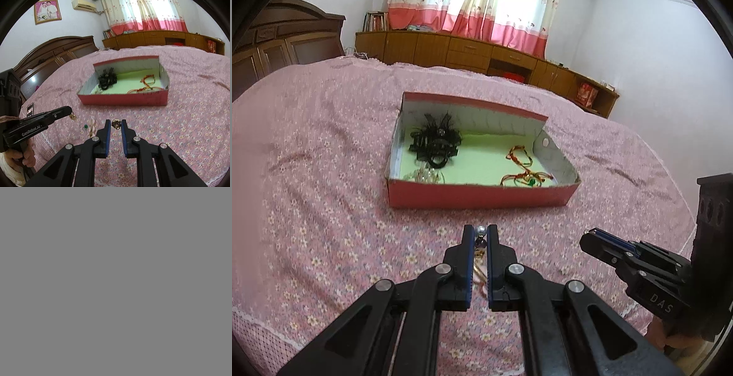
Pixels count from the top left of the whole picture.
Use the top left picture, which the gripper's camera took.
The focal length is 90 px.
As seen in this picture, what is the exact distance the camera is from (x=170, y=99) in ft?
0.664

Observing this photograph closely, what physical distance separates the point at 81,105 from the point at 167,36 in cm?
233.8

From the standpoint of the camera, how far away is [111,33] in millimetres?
2011

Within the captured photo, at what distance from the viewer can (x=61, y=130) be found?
22.6cm

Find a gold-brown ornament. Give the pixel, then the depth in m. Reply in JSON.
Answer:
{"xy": [116, 124], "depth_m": 0.116}

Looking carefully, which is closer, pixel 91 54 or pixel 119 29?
pixel 91 54

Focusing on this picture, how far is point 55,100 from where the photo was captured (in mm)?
389

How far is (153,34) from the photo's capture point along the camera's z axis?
5.026 feet

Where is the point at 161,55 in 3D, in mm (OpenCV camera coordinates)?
(277, -267, 433)

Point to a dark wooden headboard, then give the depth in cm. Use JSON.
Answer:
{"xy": [57, 48], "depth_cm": 96.9}

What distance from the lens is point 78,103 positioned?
1.023ft

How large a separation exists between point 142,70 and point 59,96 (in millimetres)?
426

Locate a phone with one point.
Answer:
(30, 110)

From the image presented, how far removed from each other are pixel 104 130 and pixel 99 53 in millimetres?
1285

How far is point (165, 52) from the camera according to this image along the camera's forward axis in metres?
0.447

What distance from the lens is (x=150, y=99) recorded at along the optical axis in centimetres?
20.0

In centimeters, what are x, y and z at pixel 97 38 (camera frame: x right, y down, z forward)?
(-47.7, -162.0, 187.7)

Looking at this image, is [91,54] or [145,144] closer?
[145,144]

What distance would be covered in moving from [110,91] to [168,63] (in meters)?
0.311
